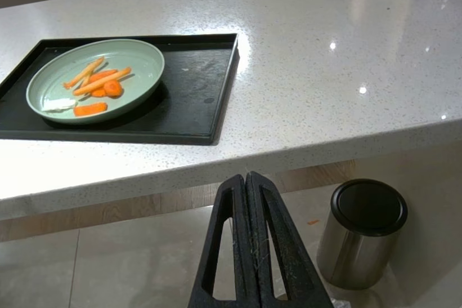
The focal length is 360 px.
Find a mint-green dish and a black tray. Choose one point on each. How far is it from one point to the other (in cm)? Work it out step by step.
Mint-green dish: pixel (126, 53), depth ≈ 57.0 cm
Black tray: pixel (176, 117), depth ≈ 47.4 cm
Offset in the image plane ≈ 15.4 cm
Depth offset = 57.0 - 47.4 = 9.6 cm
Total distance = sqrt(offset in the image plane^2 + depth offset^2) = sqrt(15.4^2 + 9.6^2) = 18.1 cm
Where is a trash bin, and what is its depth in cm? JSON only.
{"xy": [369, 209], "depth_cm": 102.5}
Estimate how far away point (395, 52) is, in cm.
54.0
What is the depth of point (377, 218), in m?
1.003
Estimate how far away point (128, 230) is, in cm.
145.4
